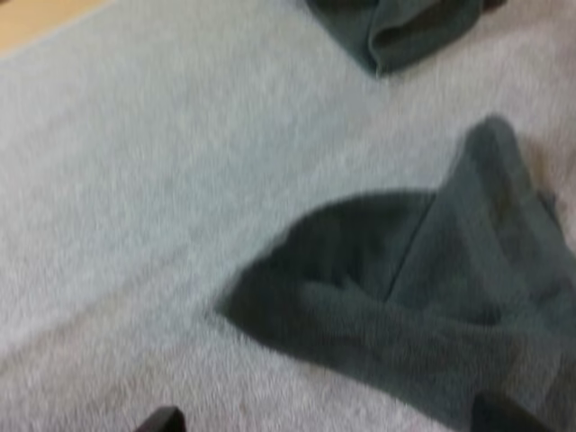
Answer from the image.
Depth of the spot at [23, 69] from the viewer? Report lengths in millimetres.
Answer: I'd estimate 378 mm.
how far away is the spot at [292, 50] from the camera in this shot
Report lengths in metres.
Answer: The depth is 0.409 m.
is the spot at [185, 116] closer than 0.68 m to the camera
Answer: Yes.
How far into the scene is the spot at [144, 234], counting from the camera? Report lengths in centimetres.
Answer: Roughly 34.8 cm.
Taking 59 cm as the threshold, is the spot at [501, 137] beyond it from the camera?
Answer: No.
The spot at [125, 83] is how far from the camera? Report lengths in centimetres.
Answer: It's 38.3 cm away.
